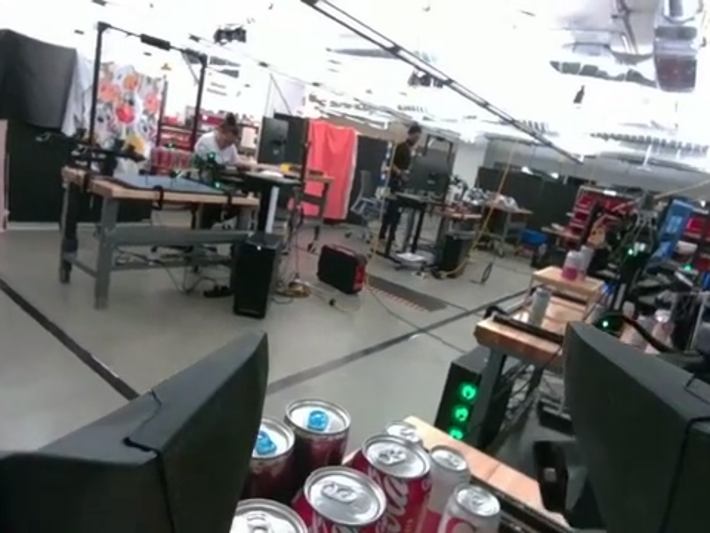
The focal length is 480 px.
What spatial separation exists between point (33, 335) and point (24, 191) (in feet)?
7.653

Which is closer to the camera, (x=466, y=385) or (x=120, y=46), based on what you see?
(x=466, y=385)

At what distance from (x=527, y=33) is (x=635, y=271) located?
377.2 cm

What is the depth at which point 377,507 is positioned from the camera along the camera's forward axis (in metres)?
0.310

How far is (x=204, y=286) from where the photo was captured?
13.471 feet

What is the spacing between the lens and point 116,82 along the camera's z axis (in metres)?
4.124

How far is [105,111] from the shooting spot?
4113 mm

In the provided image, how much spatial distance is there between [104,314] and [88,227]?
0.996m

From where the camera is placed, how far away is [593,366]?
90 mm

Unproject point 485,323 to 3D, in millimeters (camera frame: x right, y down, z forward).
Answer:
(497, 217, 1828)

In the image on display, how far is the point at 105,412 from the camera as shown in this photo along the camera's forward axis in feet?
7.088

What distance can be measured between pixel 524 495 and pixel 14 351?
8.744 ft

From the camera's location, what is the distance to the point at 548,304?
202.2 centimetres

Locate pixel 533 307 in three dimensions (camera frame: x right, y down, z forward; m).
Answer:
(0.731, 0.168, 1.971)

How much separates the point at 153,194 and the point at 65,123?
172.5 cm

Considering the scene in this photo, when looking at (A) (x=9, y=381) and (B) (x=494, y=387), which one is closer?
(B) (x=494, y=387)

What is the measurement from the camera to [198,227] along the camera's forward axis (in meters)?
4.005

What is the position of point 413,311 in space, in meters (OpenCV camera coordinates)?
(0.563, 0.438, 4.654)

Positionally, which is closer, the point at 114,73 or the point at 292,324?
the point at 292,324

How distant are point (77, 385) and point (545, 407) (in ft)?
7.889

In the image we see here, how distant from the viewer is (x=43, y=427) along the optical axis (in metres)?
1.964

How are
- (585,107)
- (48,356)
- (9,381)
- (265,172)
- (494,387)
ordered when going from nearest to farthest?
(494,387), (9,381), (48,356), (265,172), (585,107)

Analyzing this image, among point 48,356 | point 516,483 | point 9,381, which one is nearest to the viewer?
point 516,483
